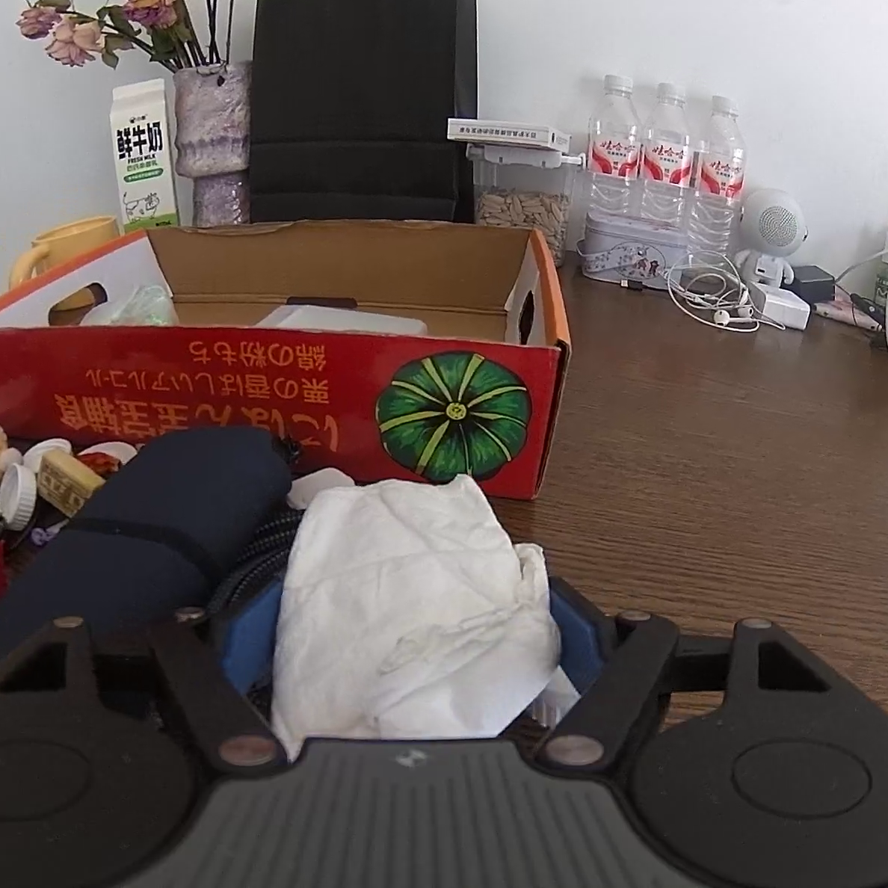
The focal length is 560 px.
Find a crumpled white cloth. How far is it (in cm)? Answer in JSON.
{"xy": [406, 590], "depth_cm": 12.8}
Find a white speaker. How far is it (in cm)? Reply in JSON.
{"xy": [772, 231], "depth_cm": 49.0}
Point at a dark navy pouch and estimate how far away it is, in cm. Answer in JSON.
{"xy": [152, 530], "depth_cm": 15.3}
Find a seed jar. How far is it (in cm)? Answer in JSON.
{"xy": [525, 208], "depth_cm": 52.1}
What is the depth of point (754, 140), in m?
0.49
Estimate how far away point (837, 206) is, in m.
0.49
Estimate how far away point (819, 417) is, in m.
0.31
